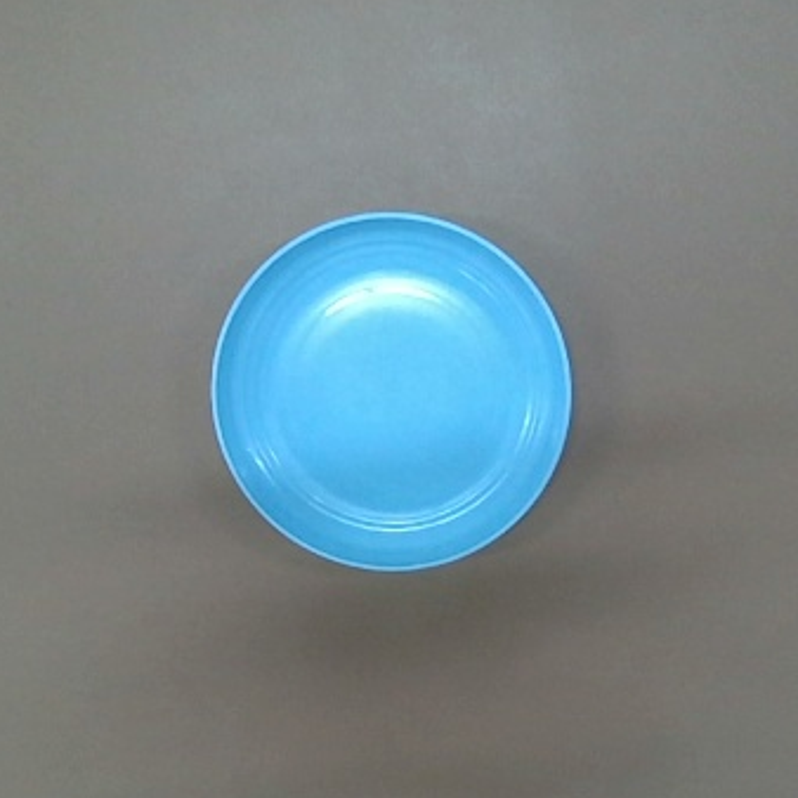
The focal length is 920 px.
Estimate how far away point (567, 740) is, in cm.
57.1
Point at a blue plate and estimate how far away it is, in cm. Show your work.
Position in the image: (393, 362)
Opposite edges: (264, 264), (518, 518)
Size in the image = sqrt((518 - 264)**2 + (518 - 264)**2) = 359 px
Real size ~ 19.6 cm
Distance = focal length * real size / size in the image = 920 * 19.6 / 359 = 50.2 cm
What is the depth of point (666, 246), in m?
0.502
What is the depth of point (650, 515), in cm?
53.7
